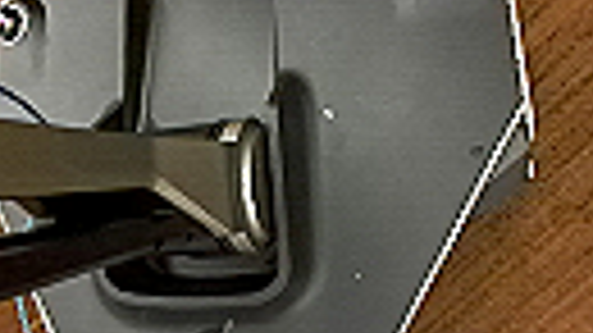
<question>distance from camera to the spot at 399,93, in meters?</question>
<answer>Its depth is about 0.393 m.</answer>
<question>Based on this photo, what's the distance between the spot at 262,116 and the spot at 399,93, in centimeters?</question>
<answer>I get 13.6 cm.</answer>
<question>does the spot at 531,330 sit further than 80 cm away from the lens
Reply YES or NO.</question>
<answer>NO</answer>
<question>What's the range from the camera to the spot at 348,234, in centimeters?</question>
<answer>38.1 cm.</answer>
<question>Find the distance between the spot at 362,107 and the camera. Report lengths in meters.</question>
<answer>About 0.398 m.</answer>
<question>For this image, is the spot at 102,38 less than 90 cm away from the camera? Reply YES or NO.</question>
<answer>YES</answer>
